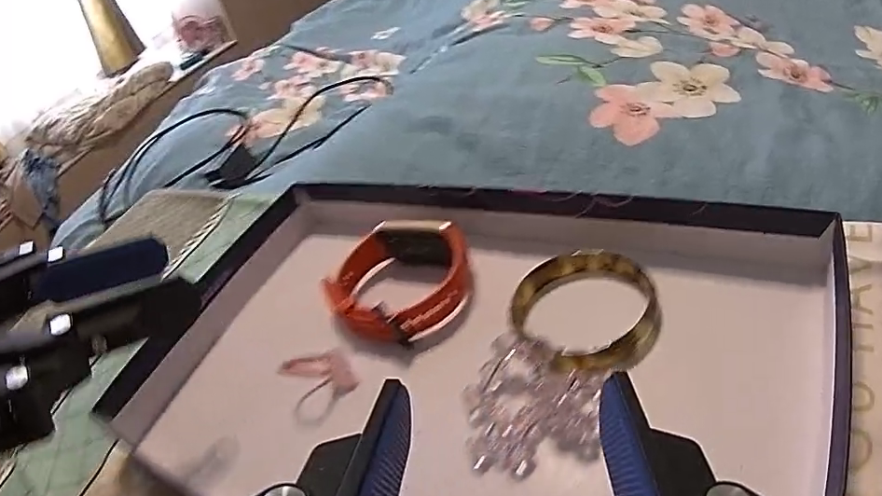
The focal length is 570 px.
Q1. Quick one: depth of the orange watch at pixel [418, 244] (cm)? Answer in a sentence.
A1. The distance from the camera to the orange watch at pixel [418, 244] is 27.8 centimetres.

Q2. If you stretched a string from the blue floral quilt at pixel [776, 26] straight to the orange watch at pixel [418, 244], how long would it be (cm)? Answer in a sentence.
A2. Between the blue floral quilt at pixel [776, 26] and the orange watch at pixel [418, 244], the distance is 60.6 centimetres.

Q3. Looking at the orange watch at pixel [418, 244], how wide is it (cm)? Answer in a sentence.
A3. The orange watch at pixel [418, 244] is roughly 6.9 centimetres across.

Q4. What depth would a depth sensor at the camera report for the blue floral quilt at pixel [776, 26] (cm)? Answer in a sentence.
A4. The blue floral quilt at pixel [776, 26] has a depth from the camera of 63.7 centimetres.

